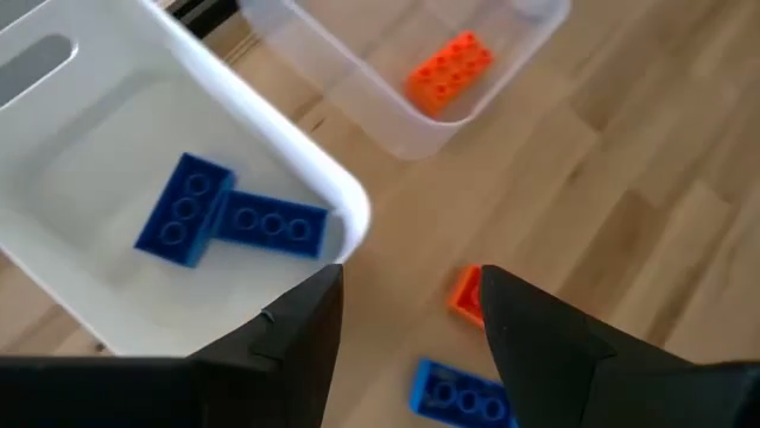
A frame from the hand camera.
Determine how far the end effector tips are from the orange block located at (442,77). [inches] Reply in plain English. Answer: Around 8.3in to the orange block located at (442,77).
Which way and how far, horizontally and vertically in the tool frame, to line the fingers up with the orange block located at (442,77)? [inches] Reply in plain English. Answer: Go 1.3in to the right and 2.2in up.
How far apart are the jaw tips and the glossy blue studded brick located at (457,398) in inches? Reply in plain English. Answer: Around 6.3in, I'd say.
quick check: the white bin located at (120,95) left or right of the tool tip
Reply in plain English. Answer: left
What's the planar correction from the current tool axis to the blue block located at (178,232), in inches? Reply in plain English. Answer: You'd move 5.2in to the left and 1.2in down.
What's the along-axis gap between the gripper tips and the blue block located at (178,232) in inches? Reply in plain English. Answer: Around 4.5in to go.
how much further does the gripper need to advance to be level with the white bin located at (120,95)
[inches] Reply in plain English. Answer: Roughly 6.7in ahead of the tips.
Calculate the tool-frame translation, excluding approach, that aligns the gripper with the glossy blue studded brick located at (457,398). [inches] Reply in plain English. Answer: It's 1.4in to the right and 5.1in down.
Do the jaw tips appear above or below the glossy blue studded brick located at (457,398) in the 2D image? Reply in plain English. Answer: The jaw tips appear above the glossy blue studded brick located at (457,398) in the 2D image.
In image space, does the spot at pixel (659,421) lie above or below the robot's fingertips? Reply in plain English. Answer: In the photo, the spot at pixel (659,421) is below the robot's fingertips.
